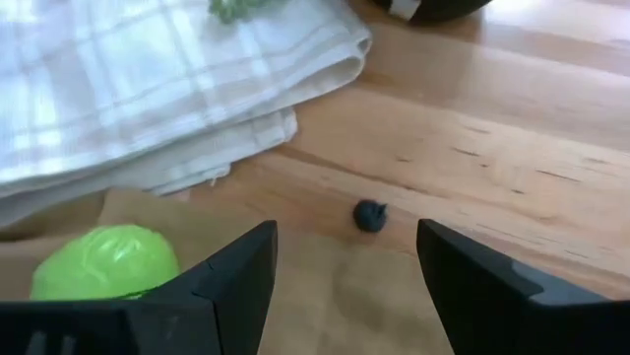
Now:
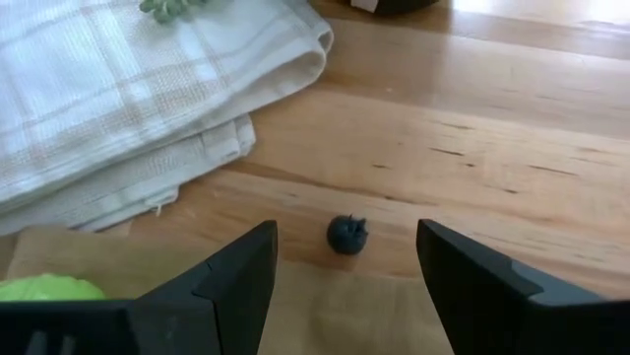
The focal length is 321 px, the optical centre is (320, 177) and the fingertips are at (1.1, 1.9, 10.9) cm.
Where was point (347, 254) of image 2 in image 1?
[369, 231]
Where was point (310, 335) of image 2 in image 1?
[332, 297]
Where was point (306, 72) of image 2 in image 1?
[346, 73]
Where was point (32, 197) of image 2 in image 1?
[118, 163]
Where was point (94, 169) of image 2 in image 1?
[165, 143]
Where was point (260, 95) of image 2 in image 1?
[304, 90]
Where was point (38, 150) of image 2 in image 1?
[125, 125]
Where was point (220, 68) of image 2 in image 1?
[273, 65]
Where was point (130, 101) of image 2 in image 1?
[197, 89]
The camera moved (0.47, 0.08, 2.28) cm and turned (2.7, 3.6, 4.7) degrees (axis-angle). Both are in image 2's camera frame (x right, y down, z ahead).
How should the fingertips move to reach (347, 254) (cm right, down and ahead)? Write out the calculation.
In image 1: (369, 231)
Lens distortion: small
Corrected for the turn = (369, 231) rotated by (-2.7, -3.6, -4.7) degrees = (354, 243)
Parallax in y = 243 − 254 = -11 px
Pixels from centre = 243 − 177 = 66 px
Depth = (focal length × move down − pixels from centre × move ahead) ÷ parallax = (321 × 0.08 − 66 × 2.28) ÷ (-11) = (25.68 − 150.48) ÷ (-11) = -124.8 ÷ (-11) = 11.3 cm
Right of the camera = (x − centre x) × depth ÷ focal length = (347 − 320) × 11.3 ÷ 321 = 1.0 cm
Down from the camera = (y − centre y) × depth ÷ focal length = (254 − 177) × 11.3 ÷ 321 = 2.7 cm
From the fingertips = (right, down, depth) − fingertips = (1.0, 2.7, 11.3) − (1.1, 1.9, 10.9) = (-0.1, 0.8, 0.4) cm
Would the fingertips close on that exact spot? yes
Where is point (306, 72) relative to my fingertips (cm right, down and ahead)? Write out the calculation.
In image 1: (346, 73)
Lens distortion: small
Corrected for the turn = (346, 73) rotated by (-2.7, -3.6, -4.7) degrees = (318, 89)
Parallax in y = 89 − 72 = 17 px
Pixels from centre = 89 − 177 = -88 px
Depth = (focal length × move down − pixels from centre × move ahead) ÷ parallax = (321 × 0.08 − (-88) × 2.28) ÷ 17 = (25.68 − (-200.64)) ÷ 17 = 226.32 ÷ 17 = 13.3 cm
Right of the camera = (x − centre x) × depth ÷ focal length = (306 − 320) × 13.3 ÷ 321 = -0.6 cm
Down from the camera = (y − centre y) × depth ÷ focal length = (72 − 177) × 13.3 ÷ 321 = -4.4 cm
From the fingertips = (right, down, depth) − fingertips = (-0.6, -4.4, 13.3) − (1.1, 1.9, 10.9) = (-1.7, -6.3, 2.4) cm
Would the fingertips close on that exact spot? no
